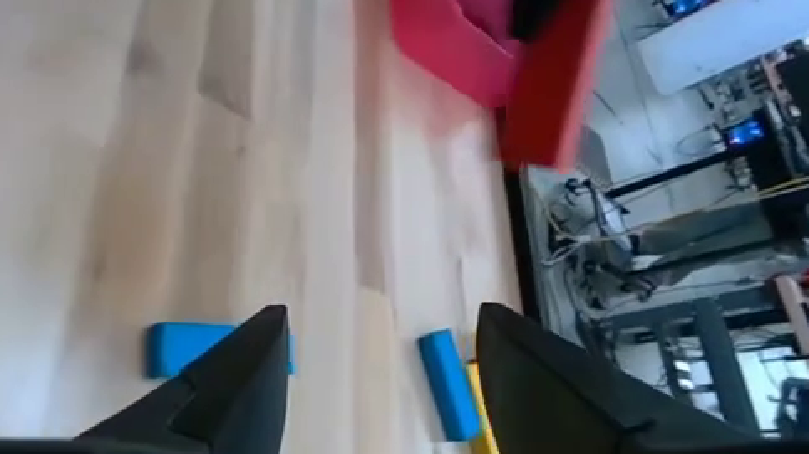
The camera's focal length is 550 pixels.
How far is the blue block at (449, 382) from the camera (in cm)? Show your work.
Physical size ≈ 7.6 cm
Endpoints: (434, 332), (467, 439)
Apparent size = √((467 − 434)² + (439 − 332)²) = 112 px
Depth = focal length × physical size / apparent size = 550 × 7.6 / 112 = 37.3 cm
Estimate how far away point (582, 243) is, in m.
2.970
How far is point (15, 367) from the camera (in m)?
0.210
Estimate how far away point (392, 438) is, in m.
0.345
